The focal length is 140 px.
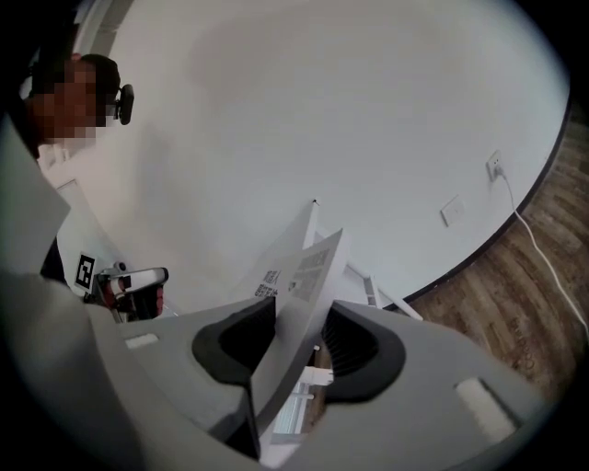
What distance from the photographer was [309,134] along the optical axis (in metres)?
0.316

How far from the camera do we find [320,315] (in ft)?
0.292

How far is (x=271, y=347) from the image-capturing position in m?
0.101

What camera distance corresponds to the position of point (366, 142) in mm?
300
